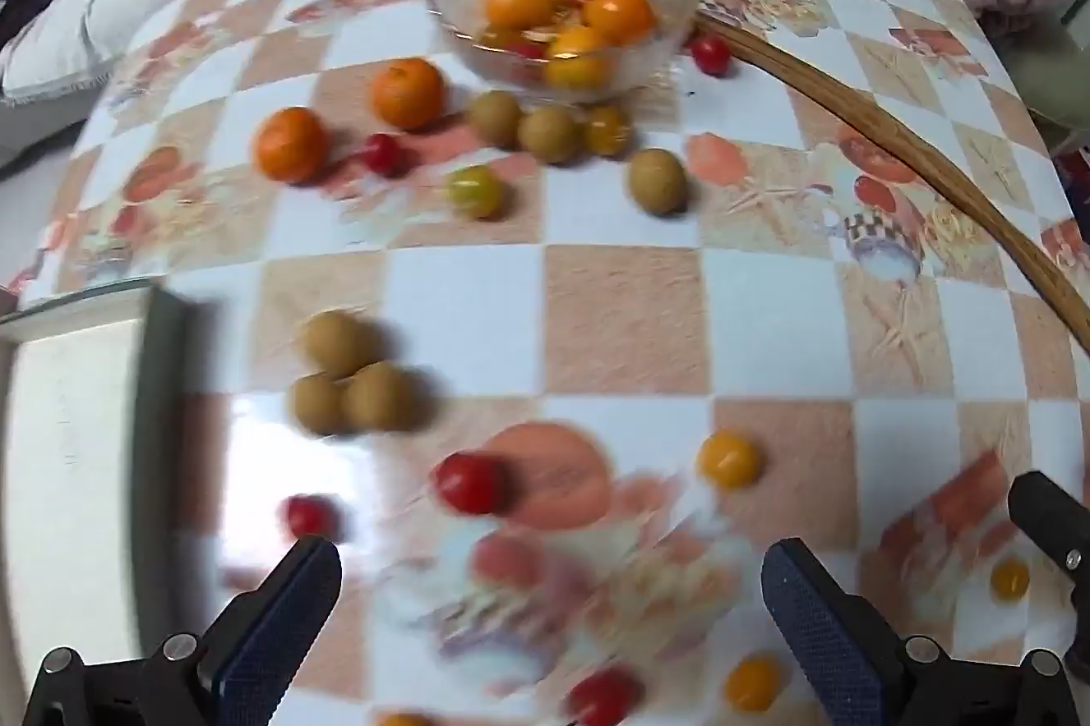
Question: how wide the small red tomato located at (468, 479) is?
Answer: I'd put it at 2.2 centimeters.

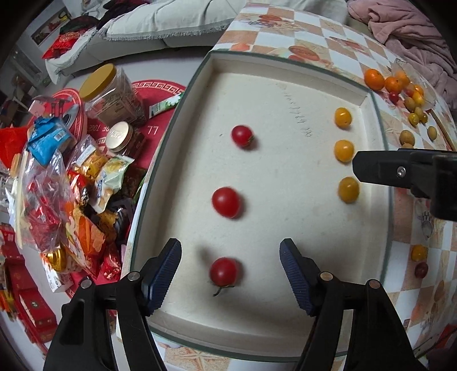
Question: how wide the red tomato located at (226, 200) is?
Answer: I'd put it at 2.3 centimeters.

